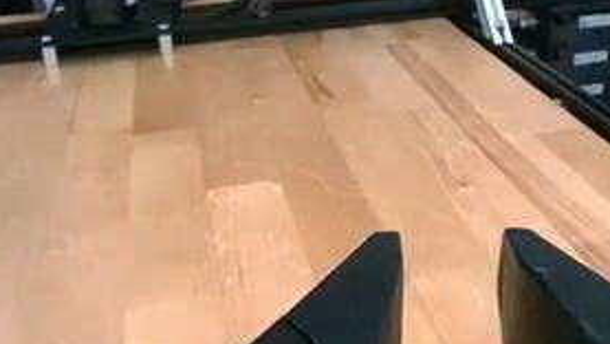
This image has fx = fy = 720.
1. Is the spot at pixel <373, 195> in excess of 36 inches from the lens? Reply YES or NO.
NO.
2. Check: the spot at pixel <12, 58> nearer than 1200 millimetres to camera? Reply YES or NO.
YES.
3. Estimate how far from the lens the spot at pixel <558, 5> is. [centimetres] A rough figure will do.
78 centimetres, roughly.
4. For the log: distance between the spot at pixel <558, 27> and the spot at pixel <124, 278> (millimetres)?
I'd say 595 millimetres.
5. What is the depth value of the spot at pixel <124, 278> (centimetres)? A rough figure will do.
39 centimetres.
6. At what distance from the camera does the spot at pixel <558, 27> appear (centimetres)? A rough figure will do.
About 79 centimetres.
